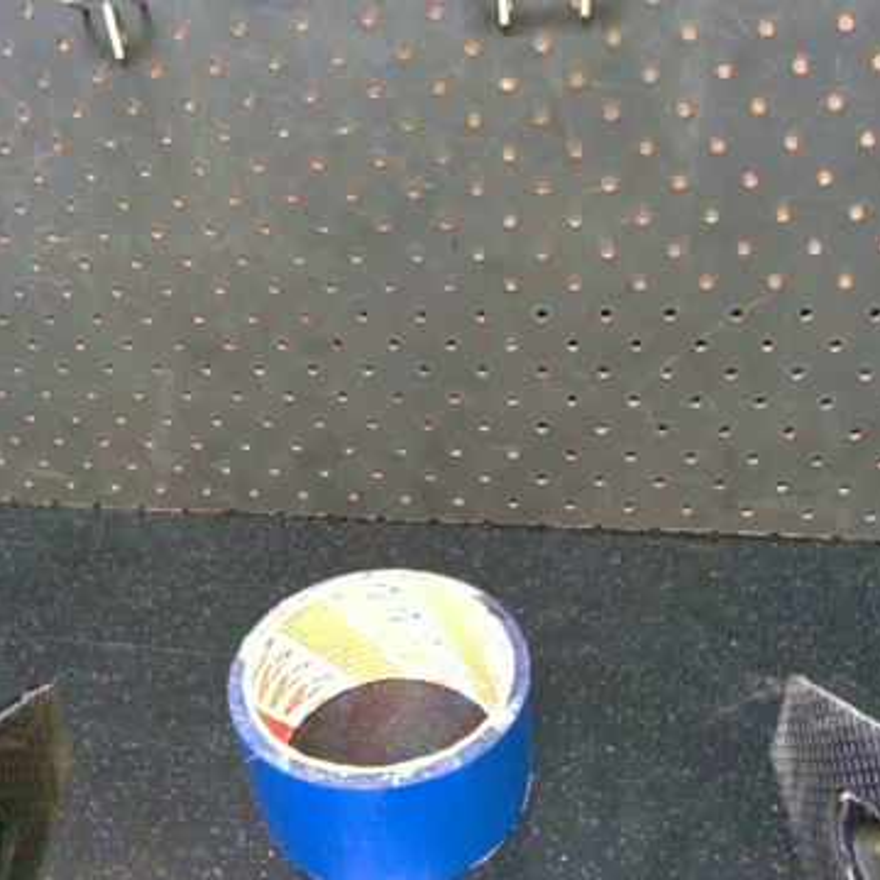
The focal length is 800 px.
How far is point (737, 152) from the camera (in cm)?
29.2
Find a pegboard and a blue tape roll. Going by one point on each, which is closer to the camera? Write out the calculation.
Pegboard: pixel (705, 265), depth ≈ 31.1 cm
Blue tape roll: pixel (407, 820), depth ≈ 21.2 cm
Depths: 21.2 < 31.1
Closer to the camera: blue tape roll
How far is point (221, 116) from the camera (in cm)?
32.2
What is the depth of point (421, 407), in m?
0.361
